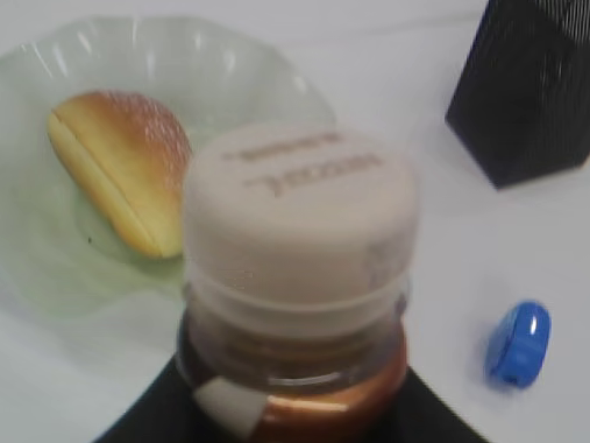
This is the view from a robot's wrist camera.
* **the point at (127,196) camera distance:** 11.3 in
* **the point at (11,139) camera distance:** 12.5 in
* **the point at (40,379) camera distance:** 10.8 in
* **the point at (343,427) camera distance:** 3.0 in
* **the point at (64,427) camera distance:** 10.3 in
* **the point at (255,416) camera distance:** 3.0 in
